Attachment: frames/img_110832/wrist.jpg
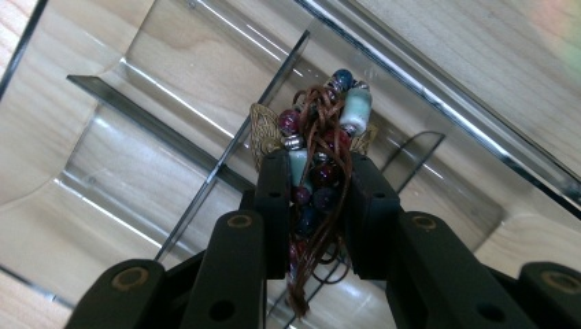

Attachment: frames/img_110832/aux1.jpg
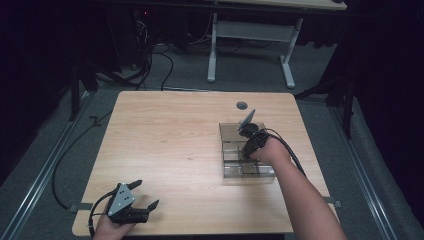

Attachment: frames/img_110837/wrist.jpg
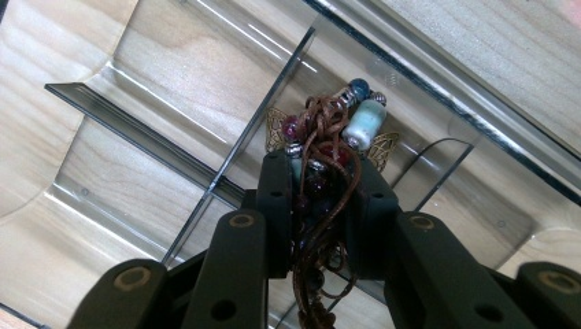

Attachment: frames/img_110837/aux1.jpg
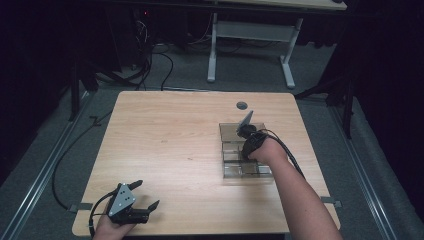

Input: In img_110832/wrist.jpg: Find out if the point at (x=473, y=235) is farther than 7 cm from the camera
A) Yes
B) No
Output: A) Yes
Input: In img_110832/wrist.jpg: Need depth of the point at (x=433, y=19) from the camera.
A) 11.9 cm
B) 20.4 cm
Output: A) 11.9 cm
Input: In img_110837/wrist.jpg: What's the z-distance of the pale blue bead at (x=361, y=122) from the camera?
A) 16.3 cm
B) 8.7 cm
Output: B) 8.7 cm
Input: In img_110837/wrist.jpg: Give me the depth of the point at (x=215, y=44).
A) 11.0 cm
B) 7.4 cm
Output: A) 11.0 cm
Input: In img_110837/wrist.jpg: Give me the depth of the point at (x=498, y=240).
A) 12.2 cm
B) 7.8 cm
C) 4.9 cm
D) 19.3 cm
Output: A) 12.2 cm
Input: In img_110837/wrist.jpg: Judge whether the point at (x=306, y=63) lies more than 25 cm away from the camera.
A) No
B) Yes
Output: A) No
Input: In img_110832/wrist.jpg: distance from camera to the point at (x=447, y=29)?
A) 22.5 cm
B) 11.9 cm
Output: B) 11.9 cm
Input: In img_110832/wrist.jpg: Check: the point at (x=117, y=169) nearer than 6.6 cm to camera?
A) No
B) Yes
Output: A) No
